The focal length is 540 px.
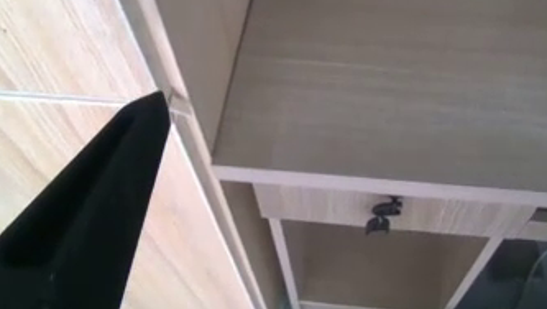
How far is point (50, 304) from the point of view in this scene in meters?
0.08

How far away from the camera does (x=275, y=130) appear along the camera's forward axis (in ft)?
1.68

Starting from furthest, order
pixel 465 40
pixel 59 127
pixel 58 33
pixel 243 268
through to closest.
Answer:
pixel 243 268, pixel 465 40, pixel 59 127, pixel 58 33

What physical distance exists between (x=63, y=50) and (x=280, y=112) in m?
0.21

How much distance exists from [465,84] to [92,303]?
491mm

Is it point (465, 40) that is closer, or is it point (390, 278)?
point (465, 40)

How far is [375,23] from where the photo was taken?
22.60 inches

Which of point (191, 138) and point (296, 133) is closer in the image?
point (191, 138)

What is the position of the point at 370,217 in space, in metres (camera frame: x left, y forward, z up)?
(-0.100, 0.561, -0.066)

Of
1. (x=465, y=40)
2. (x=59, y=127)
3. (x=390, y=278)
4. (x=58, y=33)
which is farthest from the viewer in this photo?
(x=390, y=278)

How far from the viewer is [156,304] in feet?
2.93

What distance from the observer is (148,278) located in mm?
780

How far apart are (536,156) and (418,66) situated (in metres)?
0.14

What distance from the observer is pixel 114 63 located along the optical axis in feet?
1.21

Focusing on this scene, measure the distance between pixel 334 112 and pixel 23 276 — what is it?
44.8 centimetres

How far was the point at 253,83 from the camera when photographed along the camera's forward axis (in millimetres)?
542

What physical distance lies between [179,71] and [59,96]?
9.1 cm

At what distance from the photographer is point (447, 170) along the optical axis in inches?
18.80

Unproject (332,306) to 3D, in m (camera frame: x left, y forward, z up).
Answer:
(-0.108, 1.003, -0.277)

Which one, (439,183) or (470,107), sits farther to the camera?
(470,107)

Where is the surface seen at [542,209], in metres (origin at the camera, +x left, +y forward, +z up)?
(-0.266, 0.523, -0.055)

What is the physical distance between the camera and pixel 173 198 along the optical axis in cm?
53.7

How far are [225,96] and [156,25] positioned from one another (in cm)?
17.7
